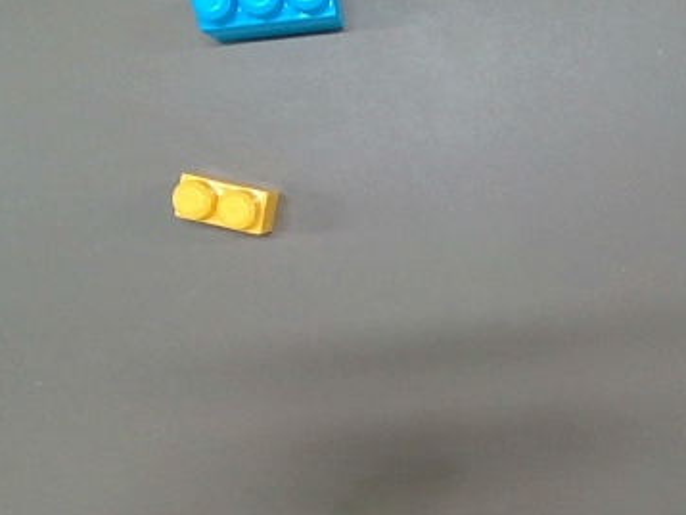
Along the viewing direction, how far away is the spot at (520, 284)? About 55.0 cm.
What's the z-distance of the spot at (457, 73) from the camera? About 54.2 cm.
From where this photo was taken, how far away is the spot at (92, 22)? About 57.5 cm.
